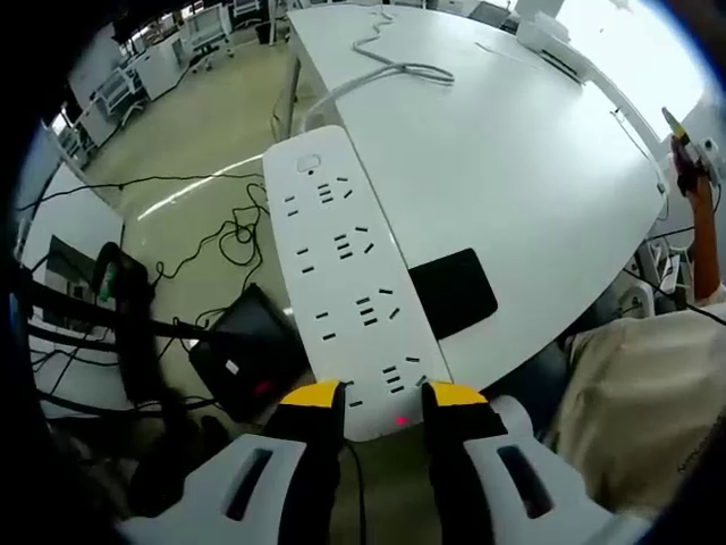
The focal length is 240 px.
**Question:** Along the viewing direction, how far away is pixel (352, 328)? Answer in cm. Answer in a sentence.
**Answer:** The range from the camera to pixel (352, 328) is 13.1 cm.

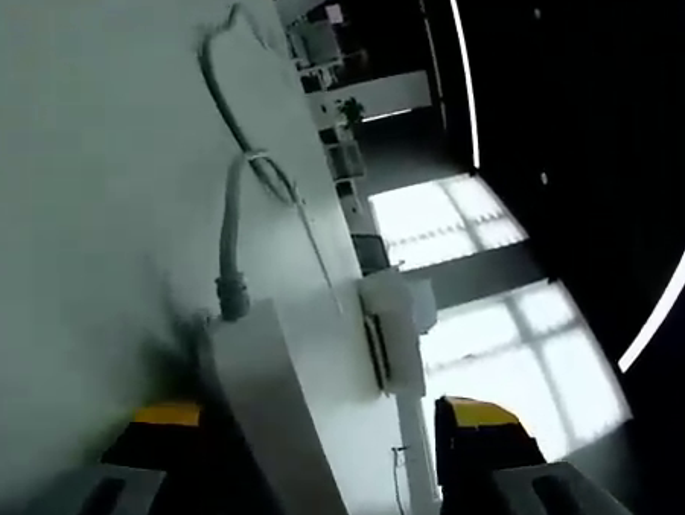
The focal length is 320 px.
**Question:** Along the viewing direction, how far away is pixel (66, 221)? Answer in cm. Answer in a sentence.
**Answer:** The range from the camera to pixel (66, 221) is 6.6 cm.

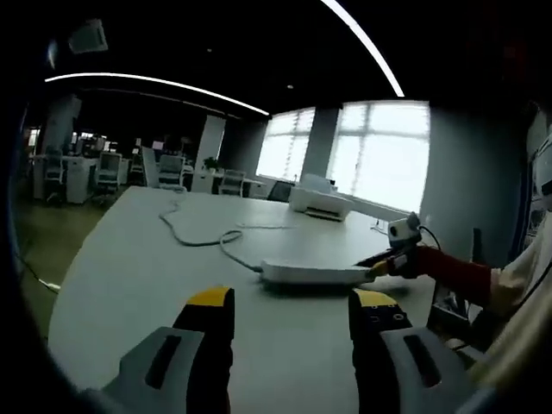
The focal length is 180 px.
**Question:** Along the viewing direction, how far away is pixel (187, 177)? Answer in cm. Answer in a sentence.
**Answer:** The range from the camera to pixel (187, 177) is 286.9 cm.

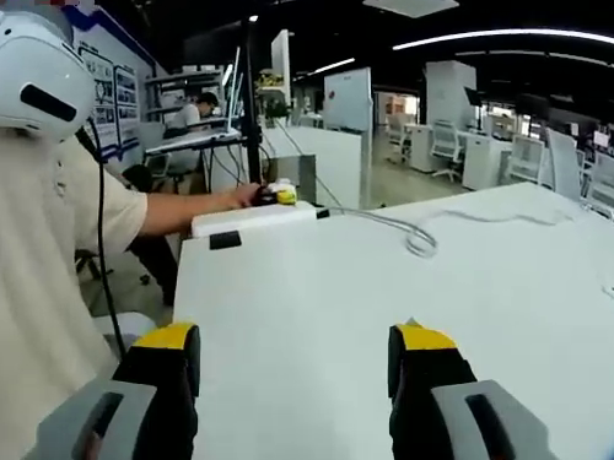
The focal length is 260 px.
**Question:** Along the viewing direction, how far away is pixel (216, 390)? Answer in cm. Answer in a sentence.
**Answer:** The range from the camera to pixel (216, 390) is 16.7 cm.

